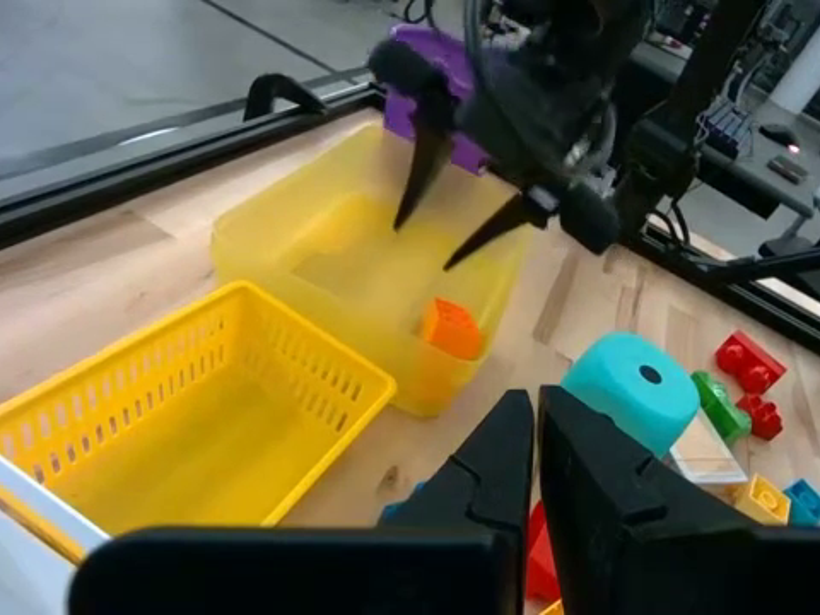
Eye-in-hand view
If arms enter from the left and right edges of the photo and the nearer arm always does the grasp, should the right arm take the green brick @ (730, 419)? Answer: Yes.
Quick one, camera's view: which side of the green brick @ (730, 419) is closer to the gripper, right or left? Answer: Left.
